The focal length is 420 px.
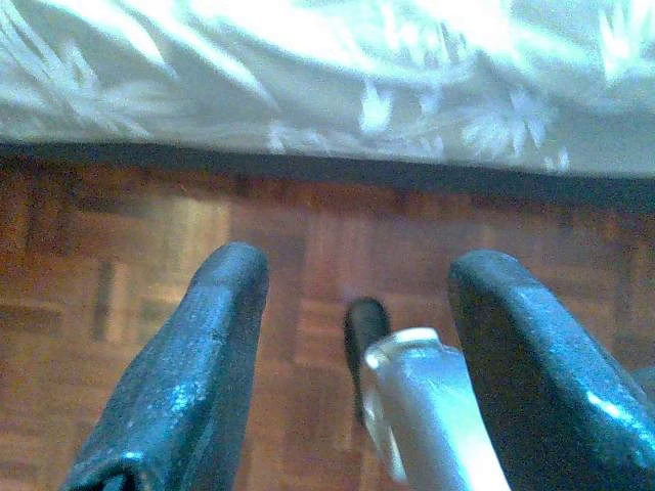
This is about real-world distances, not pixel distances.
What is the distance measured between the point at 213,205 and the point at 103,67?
1.119 ft

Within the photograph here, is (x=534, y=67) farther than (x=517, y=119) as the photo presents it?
No

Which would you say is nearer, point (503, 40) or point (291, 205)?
point (503, 40)

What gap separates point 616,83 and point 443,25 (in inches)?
5.70

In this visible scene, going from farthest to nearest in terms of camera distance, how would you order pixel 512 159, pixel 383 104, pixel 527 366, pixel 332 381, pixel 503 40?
pixel 332 381
pixel 512 159
pixel 383 104
pixel 503 40
pixel 527 366

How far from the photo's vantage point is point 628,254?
2.200 feet

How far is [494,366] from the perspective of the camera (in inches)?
3.18

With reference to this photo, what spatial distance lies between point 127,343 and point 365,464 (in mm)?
418

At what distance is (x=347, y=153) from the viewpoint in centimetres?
42.7

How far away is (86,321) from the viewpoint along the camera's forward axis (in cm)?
64.1

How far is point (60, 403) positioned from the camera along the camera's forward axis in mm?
645

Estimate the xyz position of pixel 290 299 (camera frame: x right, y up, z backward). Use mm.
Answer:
(-62, -76, -648)

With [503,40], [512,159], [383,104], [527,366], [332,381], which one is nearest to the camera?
[527,366]

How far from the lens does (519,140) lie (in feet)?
1.272

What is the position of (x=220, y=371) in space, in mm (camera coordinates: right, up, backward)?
(-16, -18, -61)

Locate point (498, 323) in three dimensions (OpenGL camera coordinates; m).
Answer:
(0.032, -0.014, -0.078)

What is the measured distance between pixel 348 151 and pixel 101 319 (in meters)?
0.483

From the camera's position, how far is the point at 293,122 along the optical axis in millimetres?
371

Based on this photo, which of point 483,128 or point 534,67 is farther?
point 483,128

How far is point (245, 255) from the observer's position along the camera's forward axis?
0.093 metres

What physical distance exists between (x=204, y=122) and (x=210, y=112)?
0.070 feet

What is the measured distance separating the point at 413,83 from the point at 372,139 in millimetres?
85

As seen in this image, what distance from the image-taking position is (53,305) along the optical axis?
639mm
